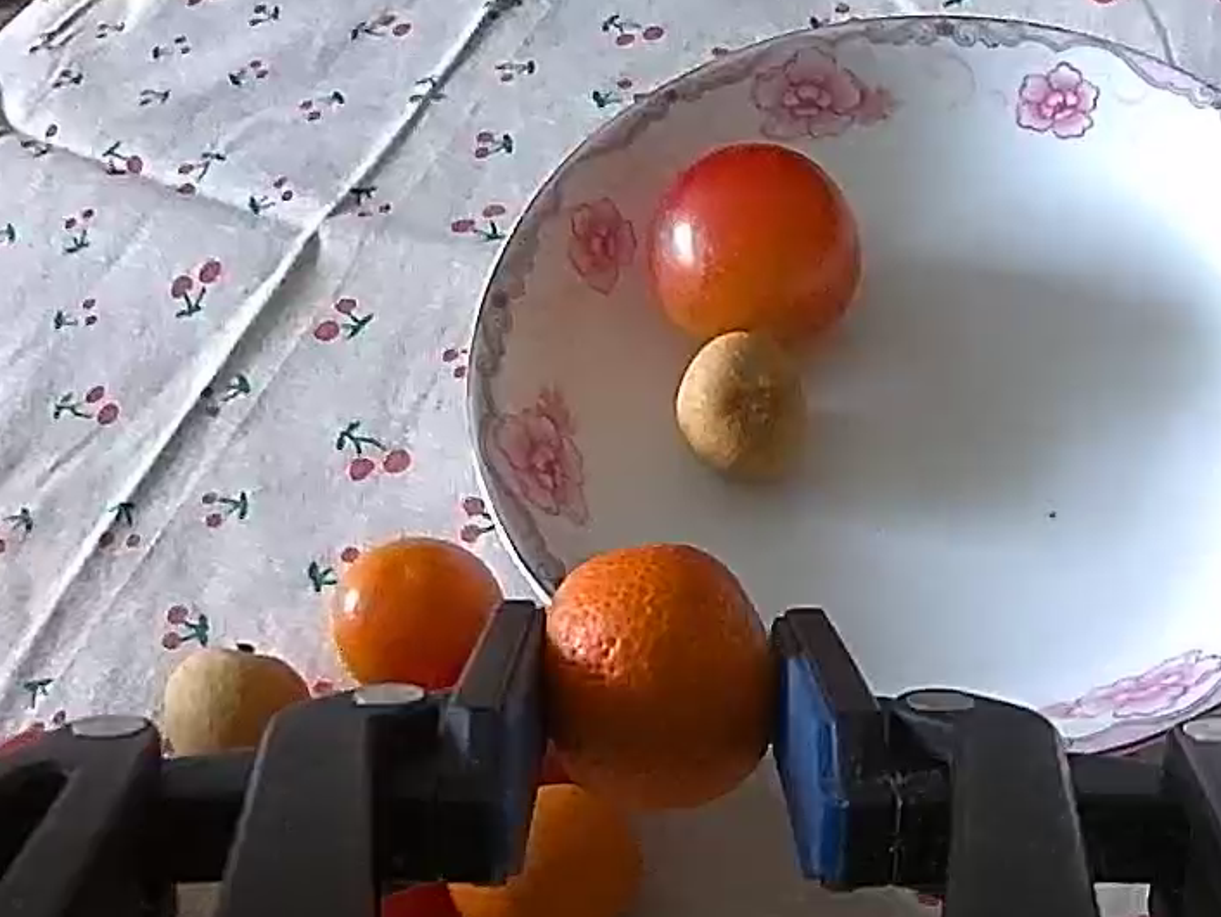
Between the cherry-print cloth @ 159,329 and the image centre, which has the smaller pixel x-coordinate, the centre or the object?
the object

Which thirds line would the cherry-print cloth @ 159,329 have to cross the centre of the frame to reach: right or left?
right

